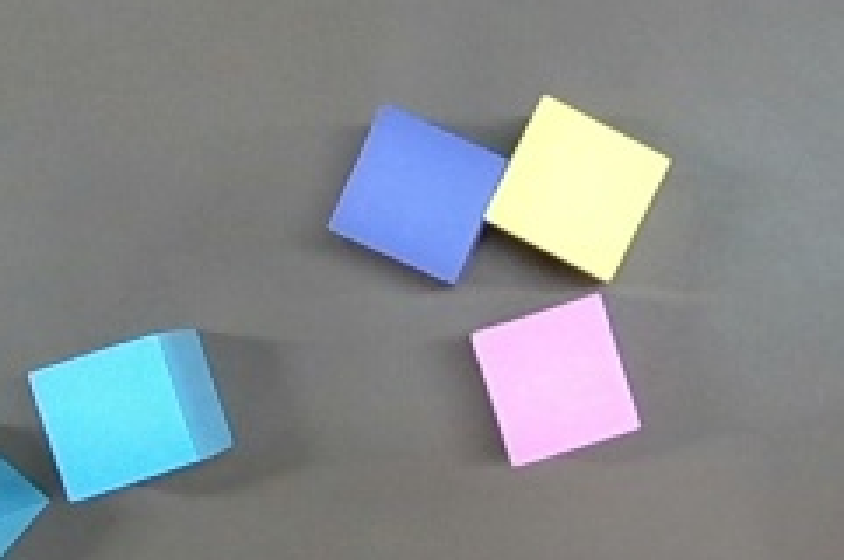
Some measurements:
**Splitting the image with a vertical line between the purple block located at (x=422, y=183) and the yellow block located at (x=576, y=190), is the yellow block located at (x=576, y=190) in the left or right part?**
Right

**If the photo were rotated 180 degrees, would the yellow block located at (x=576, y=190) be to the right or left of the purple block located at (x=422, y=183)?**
Left

